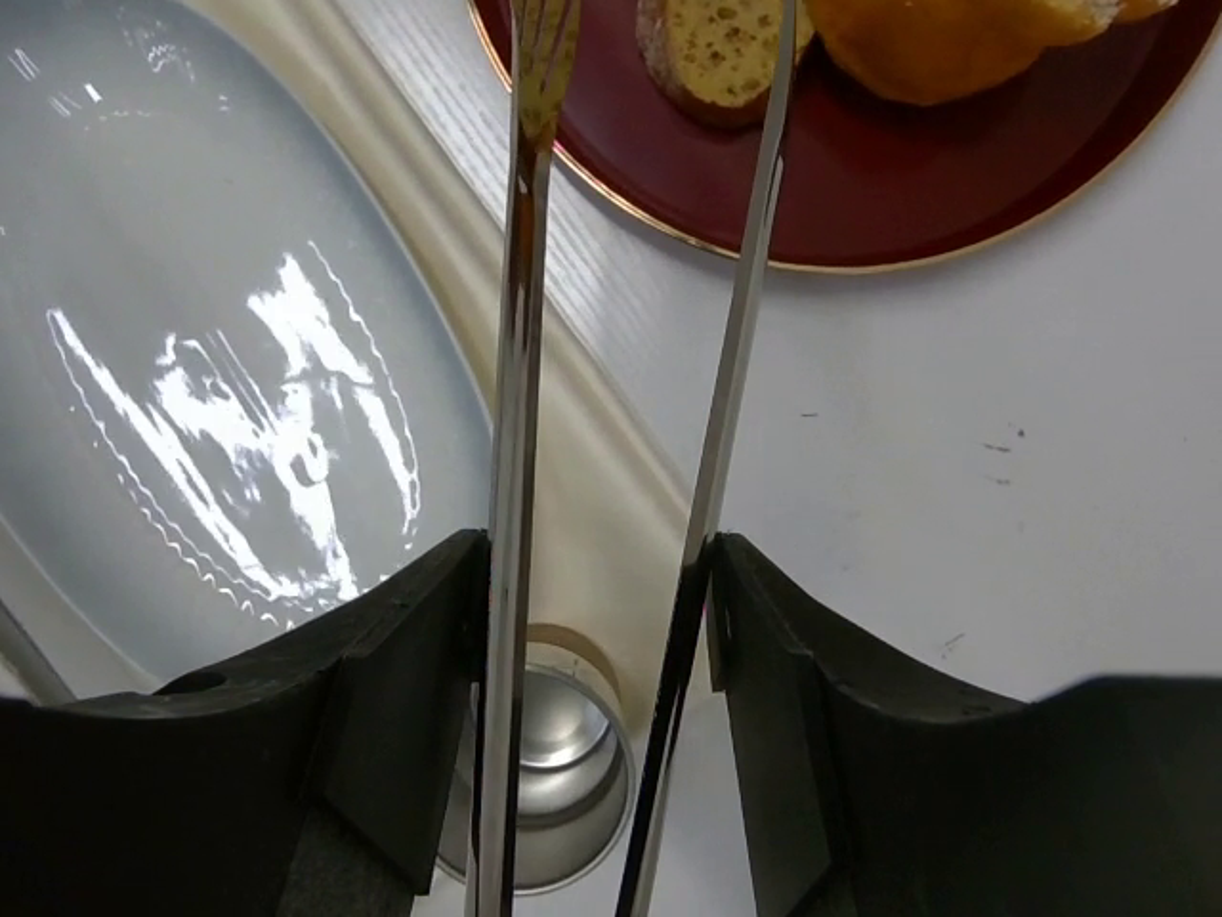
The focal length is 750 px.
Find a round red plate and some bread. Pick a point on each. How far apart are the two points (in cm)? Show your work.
Round red plate: pixel (892, 186), depth ≈ 30.4 cm
Bread: pixel (707, 48), depth ≈ 28.0 cm
Offset across the image ≈ 8.9 cm
Depth offset = 30.4 - 28.0 = 2.4 cm
Straight-line distance = sqrt(offset across the image^2 + depth offset^2) = sqrt(8.9^2 + 2.4^2) = 9.2 cm
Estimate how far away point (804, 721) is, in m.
0.073
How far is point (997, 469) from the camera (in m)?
0.316
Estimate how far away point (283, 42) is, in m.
0.303
